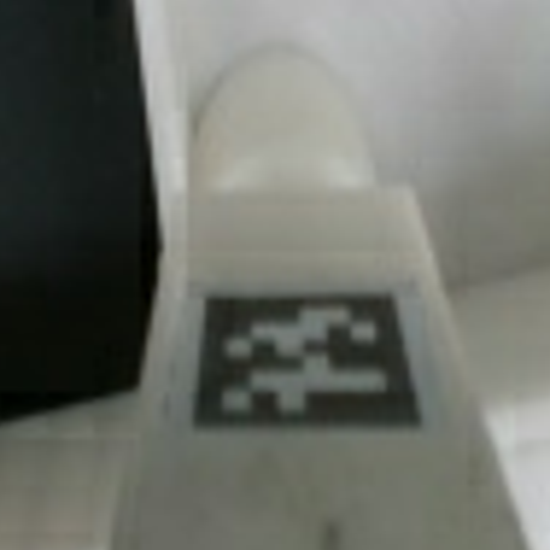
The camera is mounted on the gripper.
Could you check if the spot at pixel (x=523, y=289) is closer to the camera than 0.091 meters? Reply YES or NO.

NO.

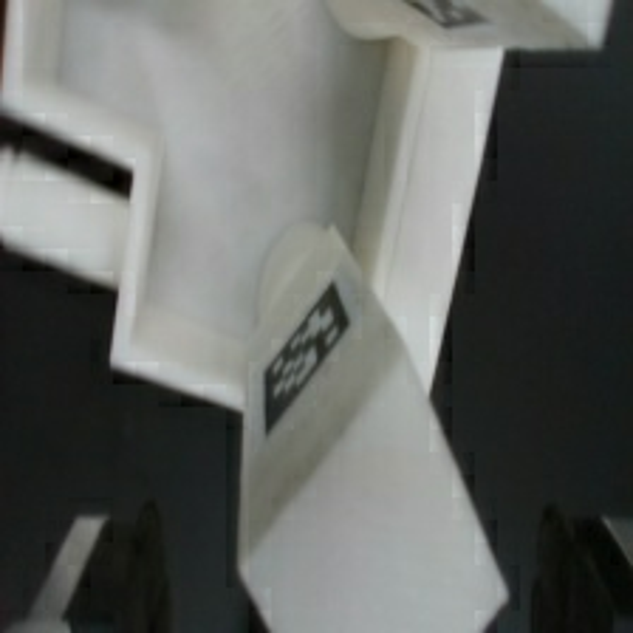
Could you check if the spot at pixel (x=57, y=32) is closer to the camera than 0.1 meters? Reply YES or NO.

NO.

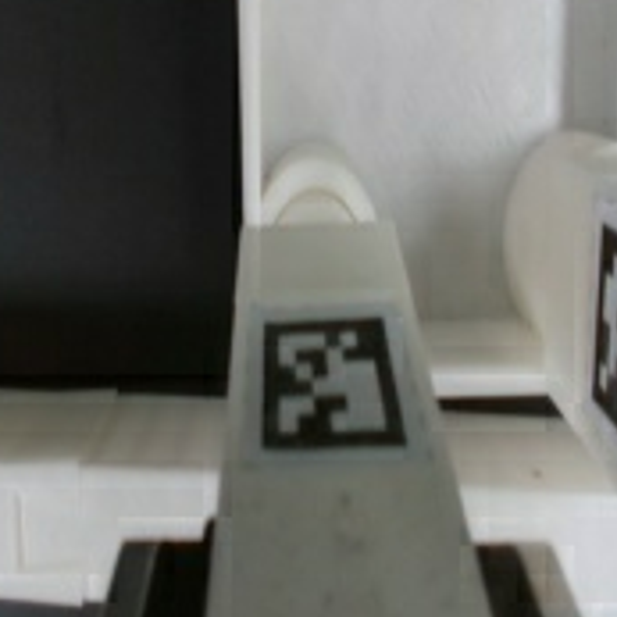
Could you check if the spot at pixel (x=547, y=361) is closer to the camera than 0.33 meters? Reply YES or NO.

YES.

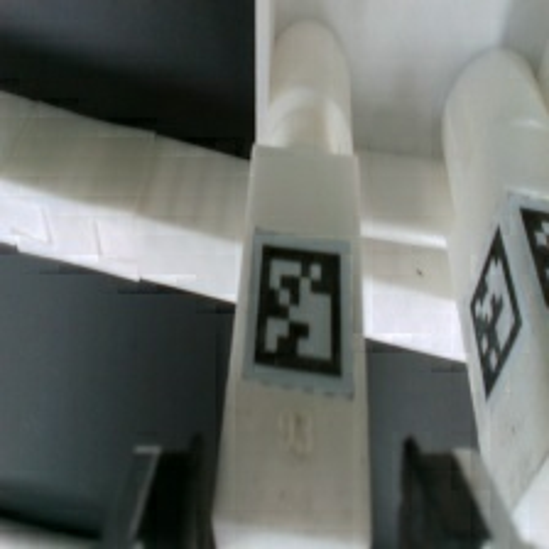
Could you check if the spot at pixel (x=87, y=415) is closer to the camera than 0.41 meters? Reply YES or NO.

YES.

